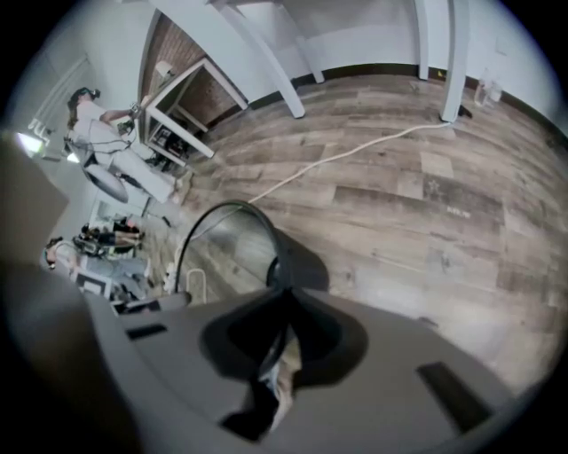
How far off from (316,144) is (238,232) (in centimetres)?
52.5

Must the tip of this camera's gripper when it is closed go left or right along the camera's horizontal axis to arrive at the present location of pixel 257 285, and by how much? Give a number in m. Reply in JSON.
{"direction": "left", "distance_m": 0.097}

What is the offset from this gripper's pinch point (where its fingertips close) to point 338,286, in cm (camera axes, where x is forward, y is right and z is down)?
(22.0, 14.6, 12.0)

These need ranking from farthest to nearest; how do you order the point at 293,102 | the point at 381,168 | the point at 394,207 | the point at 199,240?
the point at 199,240 → the point at 293,102 → the point at 381,168 → the point at 394,207

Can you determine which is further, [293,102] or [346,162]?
[293,102]

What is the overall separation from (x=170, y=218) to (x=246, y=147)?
122.6cm

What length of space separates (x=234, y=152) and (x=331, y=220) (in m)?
0.886

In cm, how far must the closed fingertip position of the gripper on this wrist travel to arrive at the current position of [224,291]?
54.4

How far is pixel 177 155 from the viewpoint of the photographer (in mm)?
2038

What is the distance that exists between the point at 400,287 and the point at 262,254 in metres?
0.438

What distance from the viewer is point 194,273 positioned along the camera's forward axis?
663 mm

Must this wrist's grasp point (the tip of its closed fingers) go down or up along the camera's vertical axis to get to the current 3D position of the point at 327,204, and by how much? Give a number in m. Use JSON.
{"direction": "up", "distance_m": 0.114}

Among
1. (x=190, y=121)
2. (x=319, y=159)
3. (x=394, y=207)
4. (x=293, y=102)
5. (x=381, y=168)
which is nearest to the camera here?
(x=394, y=207)

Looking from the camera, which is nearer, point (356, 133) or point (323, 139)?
point (356, 133)

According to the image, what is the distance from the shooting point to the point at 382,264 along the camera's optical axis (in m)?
0.292

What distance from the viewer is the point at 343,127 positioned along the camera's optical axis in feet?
1.631

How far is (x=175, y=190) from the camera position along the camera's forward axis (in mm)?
1075

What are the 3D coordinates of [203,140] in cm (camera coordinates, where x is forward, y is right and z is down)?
(172.2, -132.7, -131.5)

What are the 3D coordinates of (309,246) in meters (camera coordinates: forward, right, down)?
(0.406, 0.069, 0.072)

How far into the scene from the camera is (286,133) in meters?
0.668

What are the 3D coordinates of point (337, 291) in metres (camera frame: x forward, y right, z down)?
(0.324, 0.137, 0.185)

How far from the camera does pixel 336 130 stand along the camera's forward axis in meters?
0.506

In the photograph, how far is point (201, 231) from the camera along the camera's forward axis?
75.0cm

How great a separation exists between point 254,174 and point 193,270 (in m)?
0.670

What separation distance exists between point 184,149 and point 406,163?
3.023 m

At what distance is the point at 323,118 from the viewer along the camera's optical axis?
574 mm
